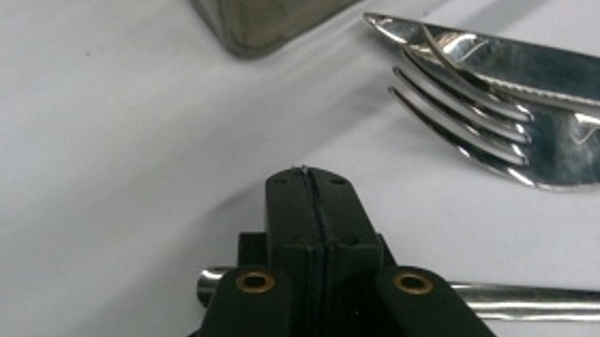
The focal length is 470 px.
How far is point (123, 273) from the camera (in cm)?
11.3
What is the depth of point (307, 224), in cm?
8.2
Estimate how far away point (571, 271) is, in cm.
10.9
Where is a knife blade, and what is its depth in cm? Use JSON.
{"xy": [526, 67], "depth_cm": 12.2}
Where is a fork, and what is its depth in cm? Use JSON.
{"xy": [538, 142], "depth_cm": 11.8}
